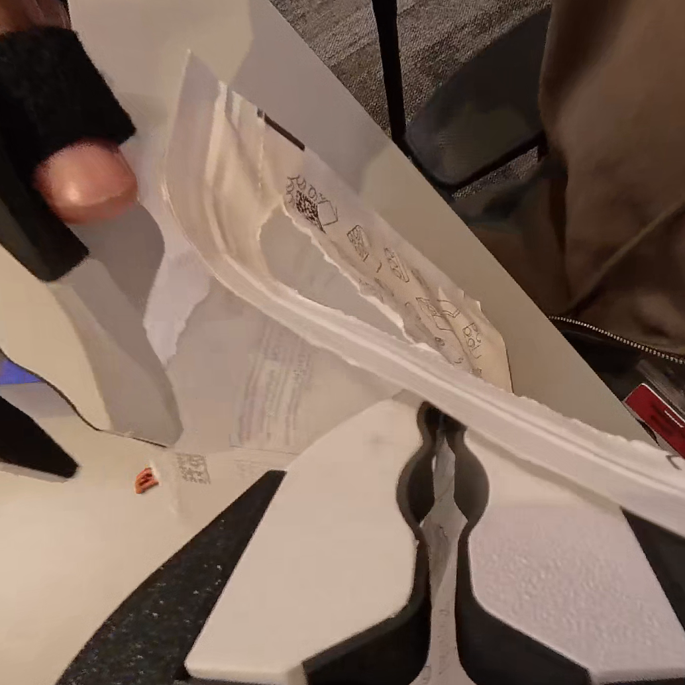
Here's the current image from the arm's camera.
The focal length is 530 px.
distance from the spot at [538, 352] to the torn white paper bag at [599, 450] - 21.5 cm
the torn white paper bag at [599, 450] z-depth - 8.4 cm
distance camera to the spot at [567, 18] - 25.8 cm
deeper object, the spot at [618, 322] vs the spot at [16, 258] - the spot at [618, 322]
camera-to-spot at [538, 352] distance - 28.7 cm
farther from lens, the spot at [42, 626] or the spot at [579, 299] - the spot at [579, 299]
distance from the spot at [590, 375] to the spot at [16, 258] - 25.5 cm
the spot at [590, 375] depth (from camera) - 27.7 cm
